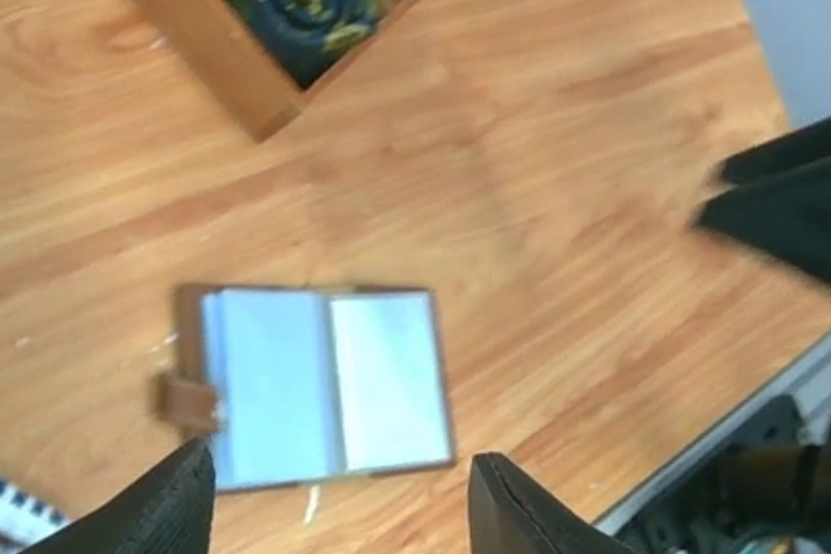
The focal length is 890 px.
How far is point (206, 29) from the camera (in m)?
0.431
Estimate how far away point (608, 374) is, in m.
0.583
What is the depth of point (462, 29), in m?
0.563
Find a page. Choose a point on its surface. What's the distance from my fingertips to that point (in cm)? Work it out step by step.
Where the fingertips would meet: at (339, 454), depth ≈ 14.9 cm
Page: at (384, 323), depth ≈ 48.3 cm
Ahead = object depth - fingertip depth = 48.3 - 14.9 = 33.4 cm
Right of the fingertips ≈ 2.3 cm
Down from the fingertips ≈ -3.0 cm
Straight-line distance = sqrt(ahead^2 + right^2 + down^2) = sqrt(33.4^2 + 2.3^2 + (-3.0)^2) = 33.6 cm
